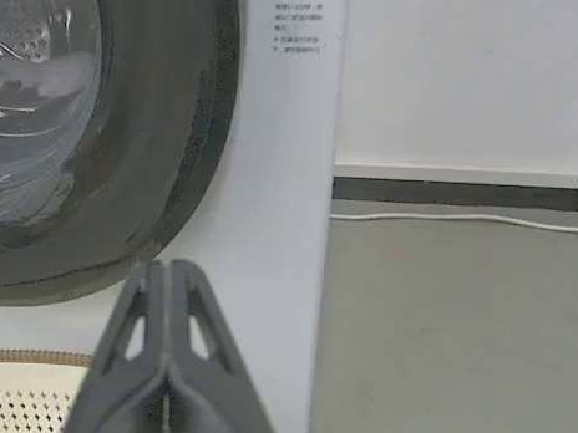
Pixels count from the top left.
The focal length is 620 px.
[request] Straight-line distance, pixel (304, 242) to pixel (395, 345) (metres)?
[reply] That's roughly 0.383 metres.
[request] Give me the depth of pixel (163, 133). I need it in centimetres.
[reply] Maybe 39.0 centimetres.
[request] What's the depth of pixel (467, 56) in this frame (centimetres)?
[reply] It's about 95.8 centimetres away.
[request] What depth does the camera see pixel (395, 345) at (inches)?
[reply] Close to 32.3 inches.
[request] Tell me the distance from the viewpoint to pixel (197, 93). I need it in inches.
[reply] Maybe 14.6 inches.
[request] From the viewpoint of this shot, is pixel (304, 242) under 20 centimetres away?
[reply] no
